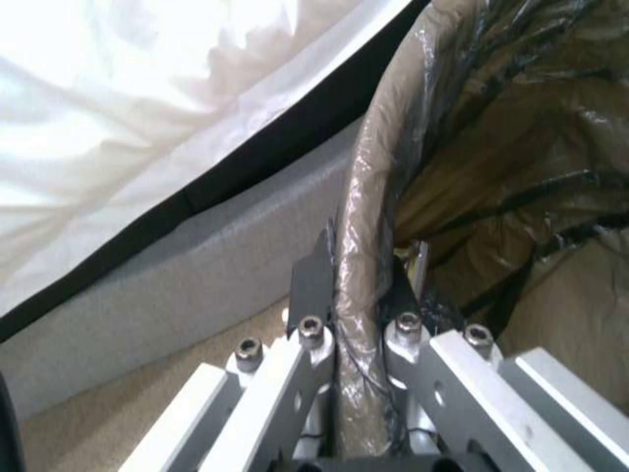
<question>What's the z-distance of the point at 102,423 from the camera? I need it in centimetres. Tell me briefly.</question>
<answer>The point at 102,423 appears at a camera distance of 51.2 cm.</answer>
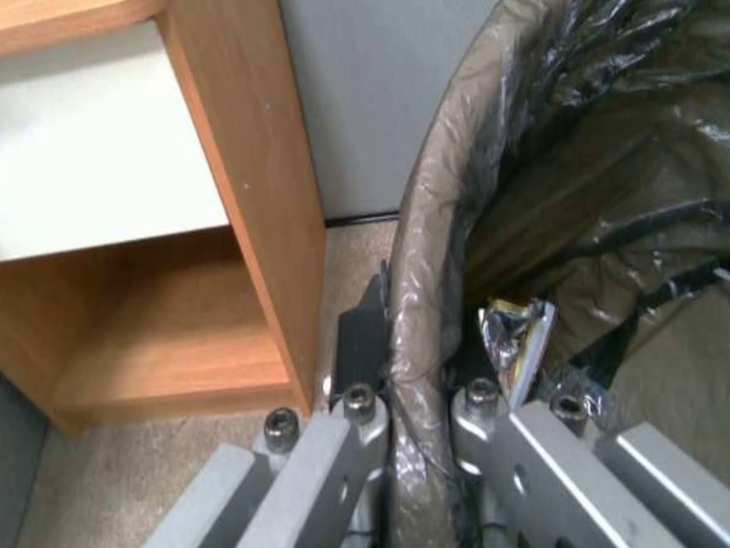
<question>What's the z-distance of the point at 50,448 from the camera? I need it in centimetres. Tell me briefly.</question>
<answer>The point at 50,448 appears at a camera distance of 57.2 cm.</answer>
